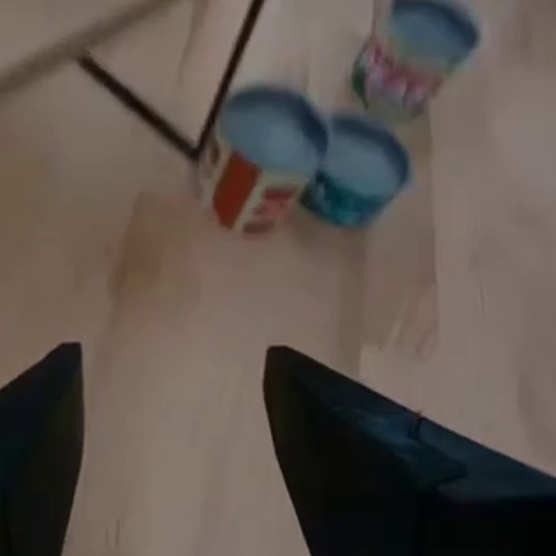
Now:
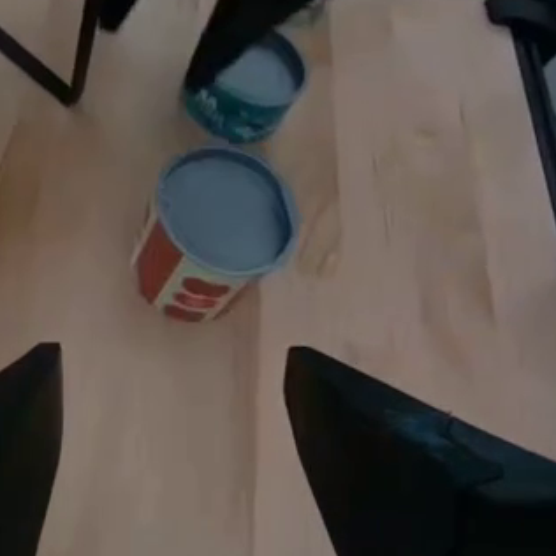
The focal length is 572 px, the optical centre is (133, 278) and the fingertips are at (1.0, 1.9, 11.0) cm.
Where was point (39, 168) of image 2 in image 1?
[161, 234]
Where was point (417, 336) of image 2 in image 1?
[515, 426]
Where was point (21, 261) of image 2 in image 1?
[142, 322]
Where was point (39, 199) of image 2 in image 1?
[160, 265]
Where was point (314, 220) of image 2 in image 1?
[412, 305]
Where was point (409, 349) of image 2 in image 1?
[506, 437]
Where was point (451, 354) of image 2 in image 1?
[550, 447]
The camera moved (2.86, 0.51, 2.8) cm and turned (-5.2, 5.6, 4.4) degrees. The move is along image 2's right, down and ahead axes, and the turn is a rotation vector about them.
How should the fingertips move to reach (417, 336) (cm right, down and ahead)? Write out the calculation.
In image 1: (515, 426)
Lens distortion: small, but the point shifts too little to triangulate reliably
Estimated depth ~ 29.9 cm
Right of the camera ~ 15.0 cm
Down from the camera ~ 3.1 cm
From the fingertips = (right, down, depth) - fingertips = (15.0, 3.1, 29.9) - (1.0, 1.9, 11.0) = (14.0, 1.2, 18.9) cm
If I closed now, would that point be between the fingertips? no
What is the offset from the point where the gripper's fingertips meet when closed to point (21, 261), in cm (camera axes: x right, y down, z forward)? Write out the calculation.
In image 1: (142, 322)
Lens distortion: small
Without the rotation = (142, 322) rotated by (5.2, -5.6, -4.4) degrees = (87, 271)
Parallax in x = 87 - 21 = 66 px
Pixels from centre = 87 - 133 = -46 px
Depth = (focal length * move right - pixels from centre * move ahead) / parallax = (572 * 2.86 - (-46) * 2.8) / 66 = (1635.92 - (-128.8)) / 66 = 1764.72 / 66 = 26.7 cm
Right of the camera = (x - centre x) * depth / focal length = (21 - 133) * 26.7 / 572 = -5.2 cm
Down from the camera = (y - centre y) * depth / focal length = (261 - 278) * 26.7 / 572 = -0.8 cm
From the fingertips = (right, down, depth) - fingertips = (-5.2, -0.8, 26.7) - (1.0, 1.9, 11.0) = (-6.2, -2.7, 15.7) cm
If I closed now, would that point be between the fingertips? no
